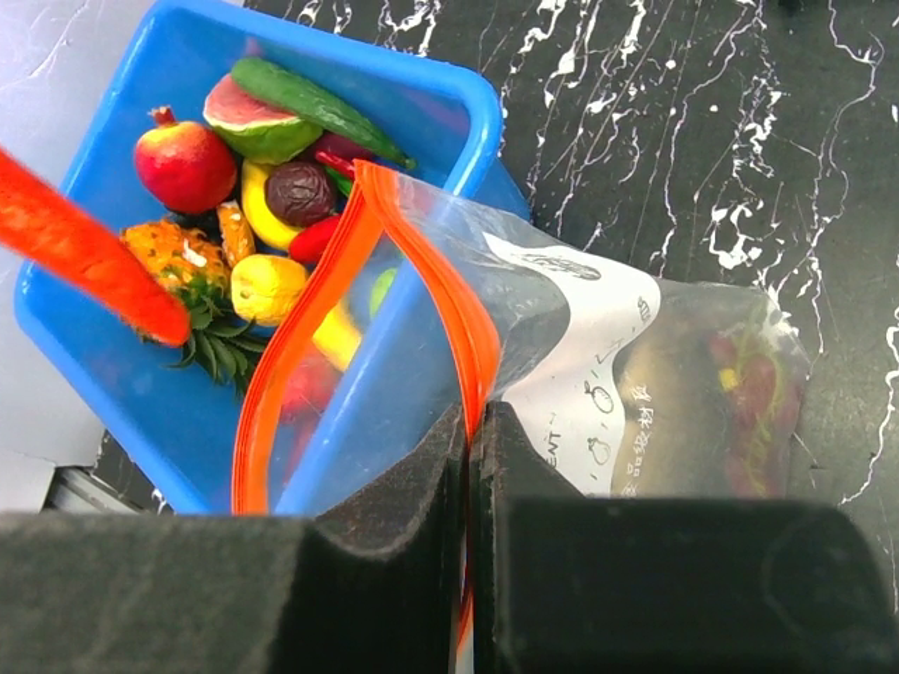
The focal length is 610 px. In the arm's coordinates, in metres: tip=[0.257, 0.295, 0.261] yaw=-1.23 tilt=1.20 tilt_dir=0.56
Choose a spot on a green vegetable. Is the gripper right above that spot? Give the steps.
Green vegetable: at (264, 80)
Where the gripper would land: (692, 465)
Error right in the image ~ -0.263 m
Error up in the image ~ 0.287 m
Image right, in the arm's axes = (cos(yaw), sin(yaw)) = (cos(-1.23), sin(-1.23)) = (0.334, -0.942)
Image up, in the arm's axes = (-sin(yaw), cos(yaw)) = (0.942, 0.334)
Move = error right * image right + error up * image up = -0.263 * (0.334, -0.942) + 0.287 * (0.942, 0.334) = (0.183, 0.344) m
Goal = tip + move = (0.257, 0.295) + (0.183, 0.344) = (0.440, 0.639) m
Distance to move = sqrt(0.183**2 + 0.344**2) = 0.390 m
Lined up (within 0.02 m)? 0.390 >= 0.02, so no
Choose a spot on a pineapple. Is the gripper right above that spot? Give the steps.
Pineapple: at (173, 252)
Where the gripper would land: (692, 465)
Error right in the image ~ -0.383 m
Error up in the image ~ 0.183 m
Image right, in the arm's axes = (cos(yaw), sin(yaw)) = (cos(-1.23), sin(-1.23)) = (0.334, -0.942)
Image up, in the arm's axes = (-sin(yaw), cos(yaw)) = (0.942, 0.334)
Move = error right * image right + error up * image up = -0.383 * (0.334, -0.942) + 0.183 * (0.942, 0.334) = (0.044, 0.422) m
Goal = tip + move = (0.257, 0.295) + (0.044, 0.422) = (0.301, 0.717) m
Distance to move = sqrt(0.044**2 + 0.422**2) = 0.424 m
Lined up (within 0.02 m)? 0.424 >= 0.02, so no
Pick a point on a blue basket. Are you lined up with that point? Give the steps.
Blue basket: at (170, 414)
Where the gripper would land: (692, 465)
Error right in the image ~ -0.350 m
Error up in the image ~ 0.046 m
Image right, in the arm's axes = (cos(yaw), sin(yaw)) = (cos(-1.23), sin(-1.23)) = (0.334, -0.942)
Image up, in the arm's axes = (-sin(yaw), cos(yaw)) = (0.942, 0.334)
Move = error right * image right + error up * image up = -0.350 * (0.334, -0.942) + 0.046 * (0.942, 0.334) = (-0.074, 0.345) m
Goal = tip + move = (0.257, 0.295) + (-0.074, 0.345) = (0.183, 0.640) m
Distance to move = sqrt((-0.074)**2 + 0.345**2) = 0.353 m
Lined up (within 0.02 m)? 0.353 >= 0.02, so no
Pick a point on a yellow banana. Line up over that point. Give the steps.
Yellow banana: at (277, 232)
Where the gripper would land: (692, 465)
Error right in the image ~ -0.314 m
Error up in the image ~ 0.203 m
Image right, in the arm's axes = (cos(yaw), sin(yaw)) = (cos(-1.23), sin(-1.23)) = (0.334, -0.942)
Image up, in the arm's axes = (-sin(yaw), cos(yaw)) = (0.942, 0.334)
Move = error right * image right + error up * image up = -0.314 * (0.334, -0.942) + 0.203 * (0.942, 0.334) = (0.086, 0.364) m
Goal = tip + move = (0.257, 0.295) + (0.086, 0.364) = (0.343, 0.659) m
Distance to move = sqrt(0.086**2 + 0.364**2) = 0.374 m
Lined up before moving (within 0.02 m)? 0.374 >= 0.02, so no
